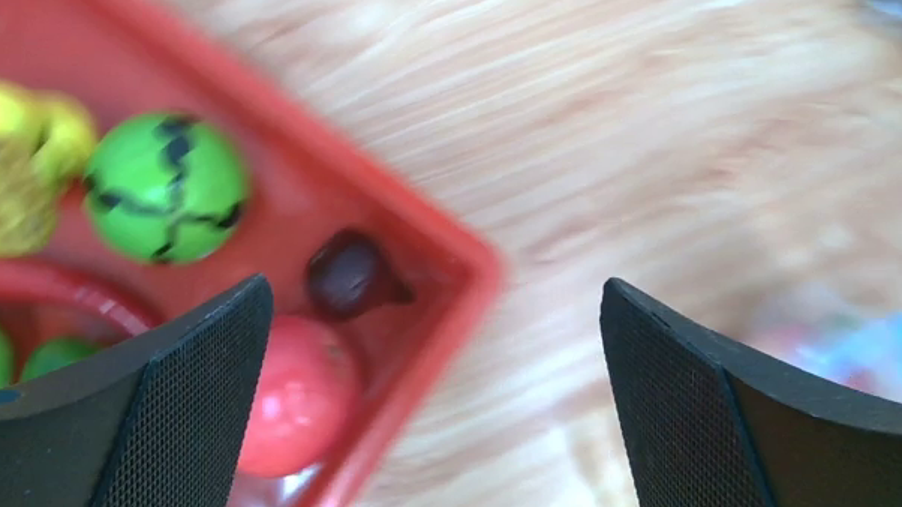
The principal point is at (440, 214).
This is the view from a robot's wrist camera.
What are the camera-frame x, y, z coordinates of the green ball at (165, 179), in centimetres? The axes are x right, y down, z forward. (-13.4, -1.7, 28.3)
